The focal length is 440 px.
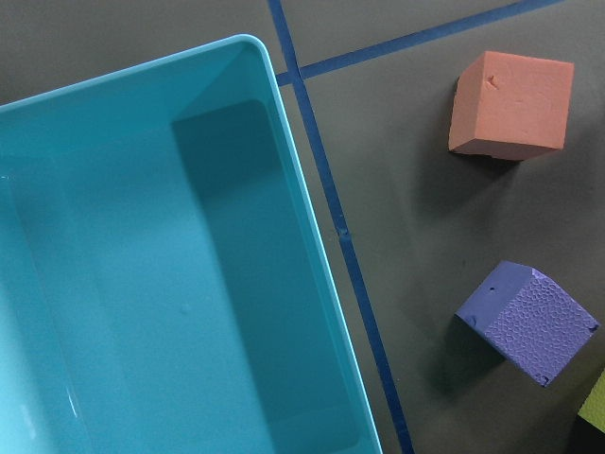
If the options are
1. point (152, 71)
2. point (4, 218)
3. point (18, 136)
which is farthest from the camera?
point (4, 218)

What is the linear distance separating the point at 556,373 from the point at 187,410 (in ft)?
0.944

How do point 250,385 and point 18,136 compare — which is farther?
point 250,385

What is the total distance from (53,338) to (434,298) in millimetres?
319

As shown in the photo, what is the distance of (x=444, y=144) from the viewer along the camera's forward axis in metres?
0.363

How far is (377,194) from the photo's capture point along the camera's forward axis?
0.364m

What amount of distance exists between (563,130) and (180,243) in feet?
0.984

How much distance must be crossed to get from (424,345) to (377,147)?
0.560 ft

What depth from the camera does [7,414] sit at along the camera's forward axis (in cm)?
32.9

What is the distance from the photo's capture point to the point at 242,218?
364mm

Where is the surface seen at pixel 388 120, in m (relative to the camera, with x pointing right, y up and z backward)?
(0.071, 0.090, -0.362)

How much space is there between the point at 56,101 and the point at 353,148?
21.4 cm

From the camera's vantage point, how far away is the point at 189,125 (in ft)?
1.181

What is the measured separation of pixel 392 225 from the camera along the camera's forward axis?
365 mm

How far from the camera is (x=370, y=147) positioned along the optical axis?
363 mm

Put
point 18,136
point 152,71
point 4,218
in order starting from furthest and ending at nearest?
point 4,218
point 18,136
point 152,71

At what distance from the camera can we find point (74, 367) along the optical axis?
36.8cm

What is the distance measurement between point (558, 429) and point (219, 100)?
39.3cm

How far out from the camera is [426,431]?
1.222 ft

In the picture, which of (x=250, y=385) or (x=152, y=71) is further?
(x=250, y=385)

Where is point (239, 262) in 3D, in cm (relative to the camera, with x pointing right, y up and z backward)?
(-5.3, -2.7, -36.5)

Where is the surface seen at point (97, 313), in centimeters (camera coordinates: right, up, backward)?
(-17.1, -7.0, -36.6)
